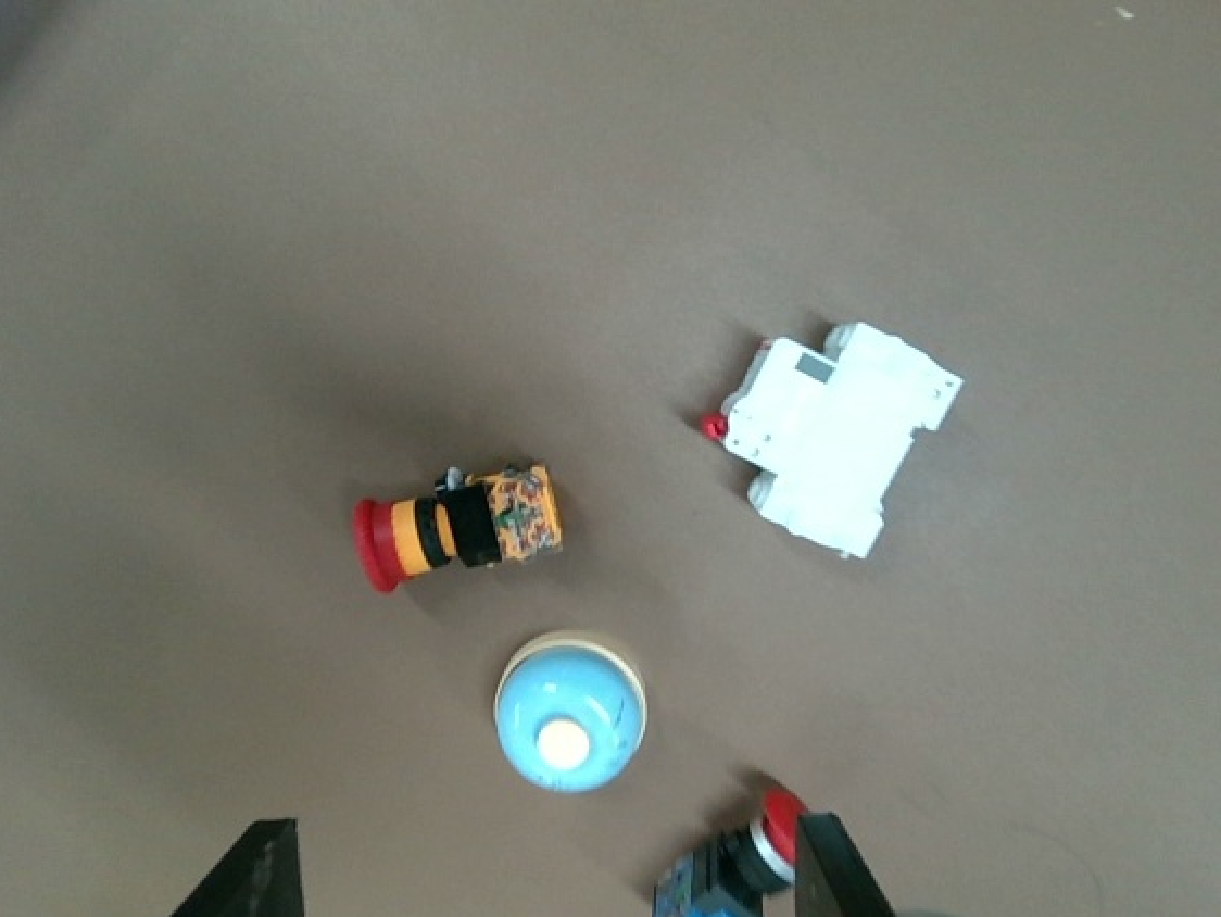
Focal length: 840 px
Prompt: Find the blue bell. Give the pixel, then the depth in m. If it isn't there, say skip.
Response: (572, 711), 0.323 m

